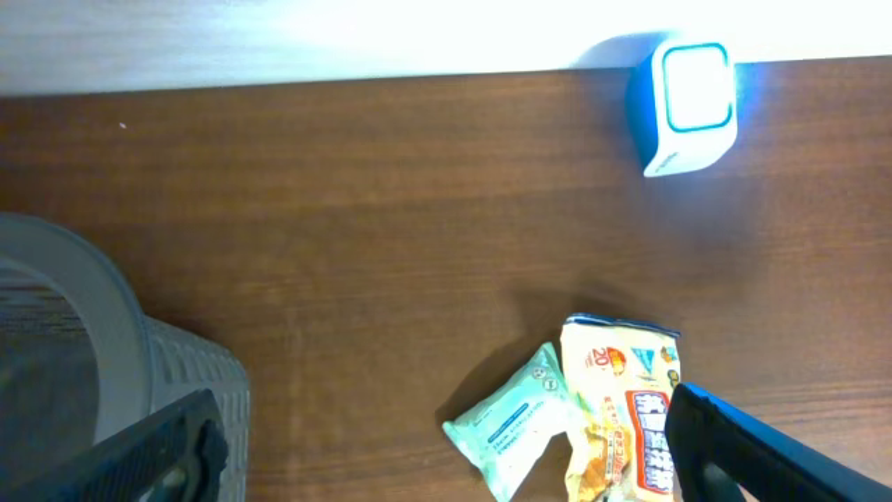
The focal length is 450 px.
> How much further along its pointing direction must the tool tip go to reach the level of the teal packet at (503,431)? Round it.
0.23m
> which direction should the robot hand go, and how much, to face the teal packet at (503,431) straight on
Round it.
0.05m right, 0.26m down
